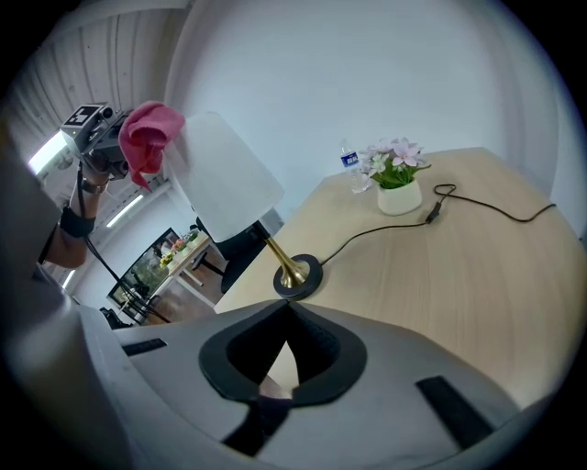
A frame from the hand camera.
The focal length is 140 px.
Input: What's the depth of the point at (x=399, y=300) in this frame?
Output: ~18.7 cm.
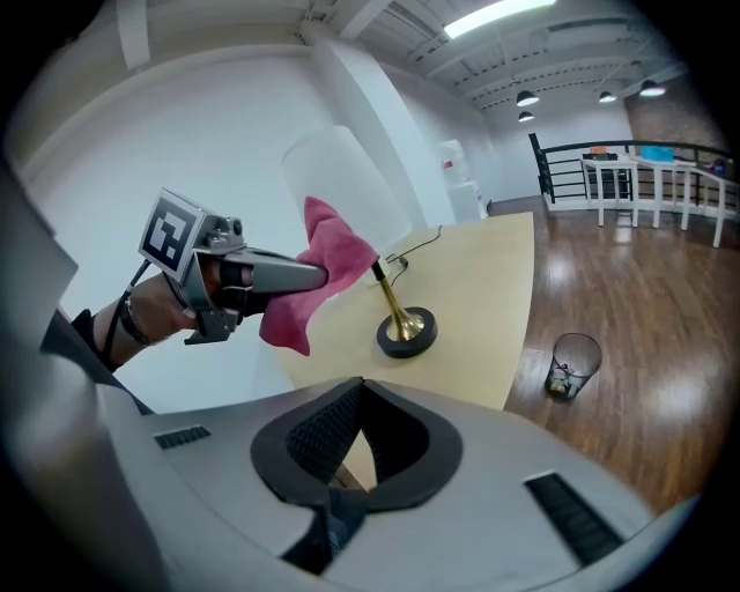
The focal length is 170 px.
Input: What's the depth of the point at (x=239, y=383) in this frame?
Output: ~77.9 cm.
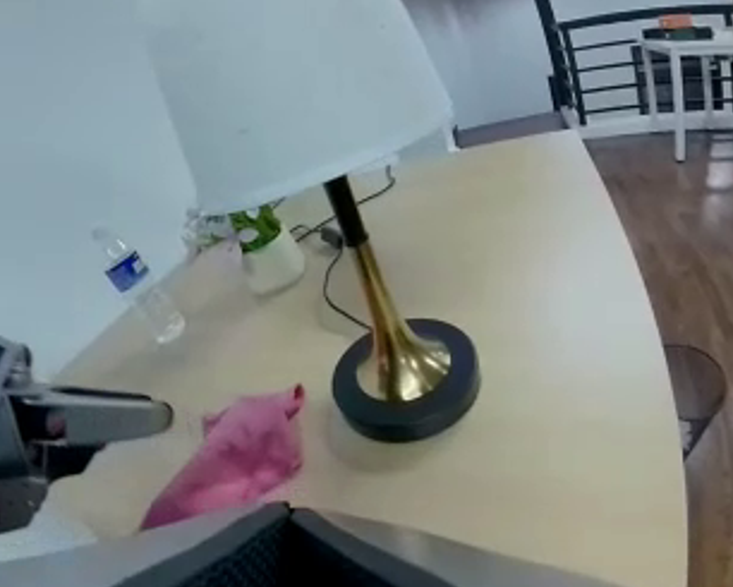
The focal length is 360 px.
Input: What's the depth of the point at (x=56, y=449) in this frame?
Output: ~17.8 cm.
